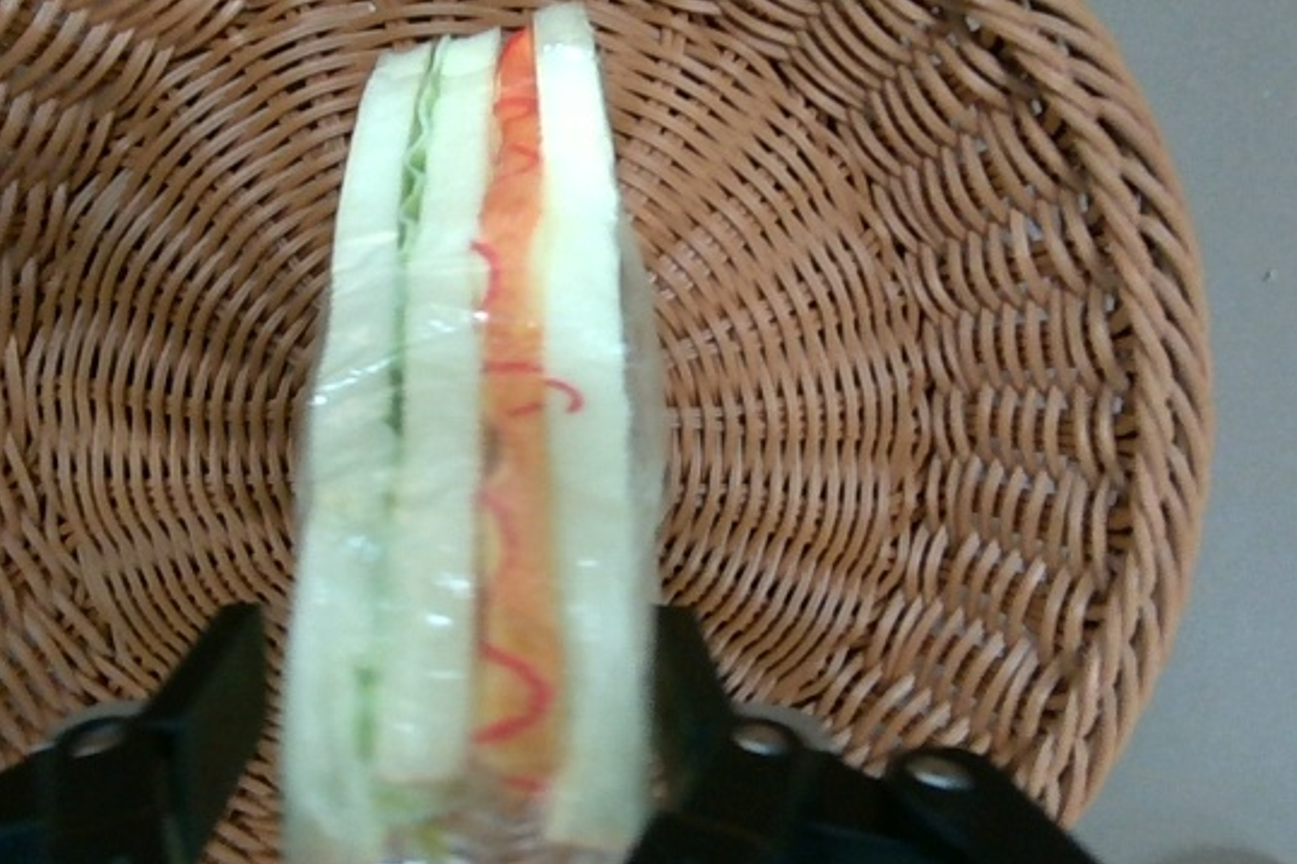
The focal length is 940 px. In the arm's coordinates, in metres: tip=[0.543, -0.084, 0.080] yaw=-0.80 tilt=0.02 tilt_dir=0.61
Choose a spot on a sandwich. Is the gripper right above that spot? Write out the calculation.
Sandwich: at (472, 475)
Spot straight below the gripper: (464, 641)
Gap right in the picture ≈ 0.004 m
Gap up in the picture ≈ 0.037 m
Picture right, in the arm's axes = (cos(yaw), sin(yaw)) = (cos(-0.80), sin(-0.80)) = (0.697, -0.717)
Picture up, in the arm's axes = (-sin(yaw), cos(yaw)) = (0.717, 0.697)
Move = gap right * picture right + gap up * picture up = 0.004 * (0.697, -0.717) + 0.037 * (0.717, 0.697) = (0.029, 0.023) m
Target = tip + move = (0.543, -0.084) + (0.029, 0.023) = (0.572, -0.061) m
Length of the move = sqrt(0.029^2 + 0.023^2) = 0.037 m
Lined up (within 0.02 m)? 0.037 >= 0.02, so no
